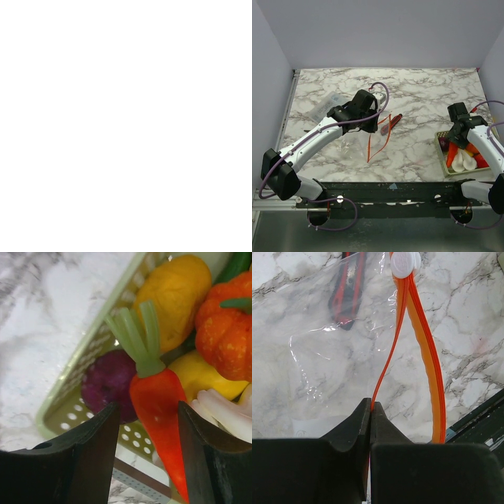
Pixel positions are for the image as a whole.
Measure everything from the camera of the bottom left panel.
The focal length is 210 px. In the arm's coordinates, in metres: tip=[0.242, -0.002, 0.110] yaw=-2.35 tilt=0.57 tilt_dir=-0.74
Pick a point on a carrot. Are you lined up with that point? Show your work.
Carrot: pixel (163, 435)
Going straight down, the gripper lands at: (147, 406)
Gap right in the image ≈ 0.011 m
Gap up in the image ≈ -0.023 m
Image right, in the arm's axes = (cos(yaw), sin(yaw)) = (cos(-2.35), sin(-2.35)) = (-0.703, -0.711)
Image up, in the arm's axes = (-sin(yaw), cos(yaw)) = (0.711, -0.703)
Move = gap right × image right + gap up × image up = 0.011 × (-0.703, -0.711) + (-0.023) × (0.711, -0.703) = (-0.024, 0.008) m
Target = tip + move = (0.242, -0.002) + (-0.024, 0.008) = (0.218, 0.006) m
Distance to move = √((-0.024)² + 0.008²) = 0.025 m
Lined up (within 0.02 m)? 0.025 ≥ 0.02, so no
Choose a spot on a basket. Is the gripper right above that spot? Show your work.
Basket: pixel (76, 370)
Going straight down, the gripper lands at: (147, 406)
Gap right in the image ≈ -0.059 m
Gap up in the image ≈ 0.020 m
Image right, in the arm's axes = (cos(yaw), sin(yaw)) = (cos(-2.35), sin(-2.35)) = (-0.703, -0.711)
Image up, in the arm's axes = (-sin(yaw), cos(yaw)) = (0.711, -0.703)
Move = gap right × image right + gap up × image up = -0.059 × (-0.703, -0.711) + 0.020 × (0.711, -0.703) = (0.056, 0.028) m
Target = tip + move = (0.242, -0.002) + (0.056, 0.028) = (0.298, 0.026) m
Distance to move = √(0.056² + 0.028²) = 0.063 m
Lined up (within 0.02 m)? 0.063 ≥ 0.02, so no
